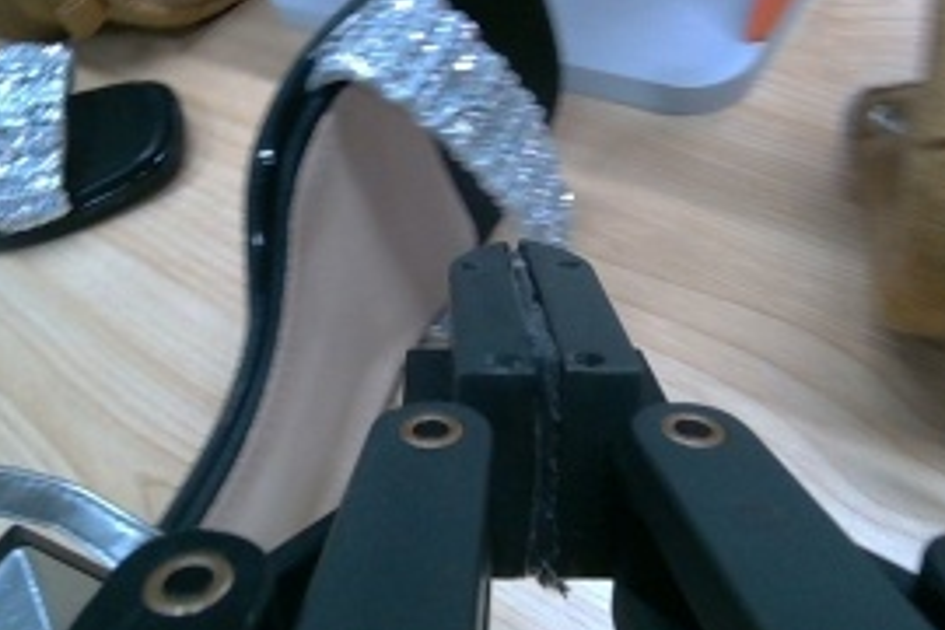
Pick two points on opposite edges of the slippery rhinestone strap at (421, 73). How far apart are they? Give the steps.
Real size ~ 6.4 cm
Edges: (346, 21), (559, 169)
Size in the image = sqrt((559 - 346)**2 + (169 - 21)**2) = 259 px
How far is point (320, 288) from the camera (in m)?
0.19
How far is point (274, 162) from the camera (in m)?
0.18
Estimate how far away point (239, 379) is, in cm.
17.2
